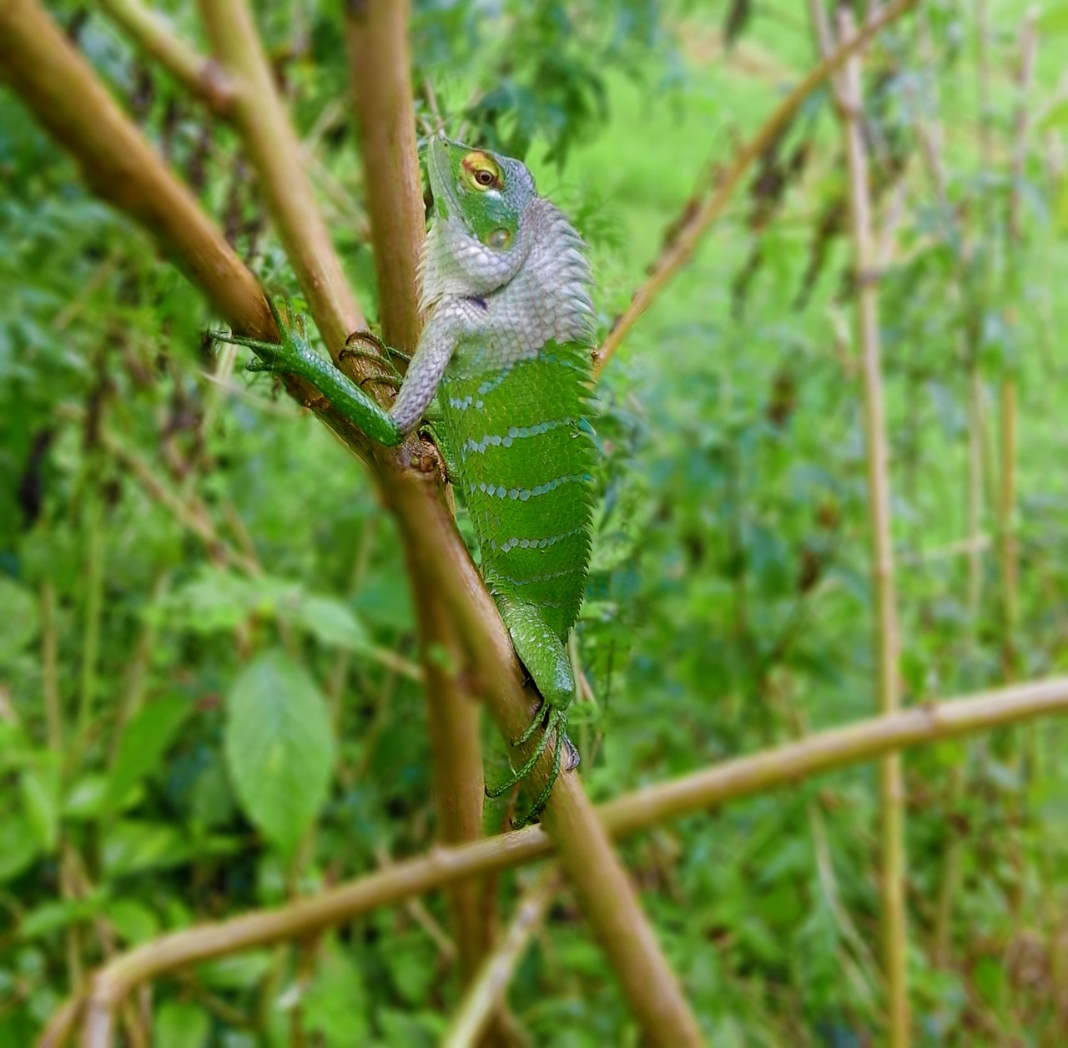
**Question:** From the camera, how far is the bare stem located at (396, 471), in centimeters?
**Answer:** 22.9 cm

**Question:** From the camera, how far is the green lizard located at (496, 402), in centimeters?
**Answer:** 24.7 cm

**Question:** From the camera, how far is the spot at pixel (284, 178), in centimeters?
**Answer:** 23.1 cm

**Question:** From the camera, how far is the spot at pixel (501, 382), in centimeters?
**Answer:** 24.7 cm

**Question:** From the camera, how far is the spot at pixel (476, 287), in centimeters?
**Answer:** 24.1 cm

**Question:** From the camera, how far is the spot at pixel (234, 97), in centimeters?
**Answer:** 23.4 cm

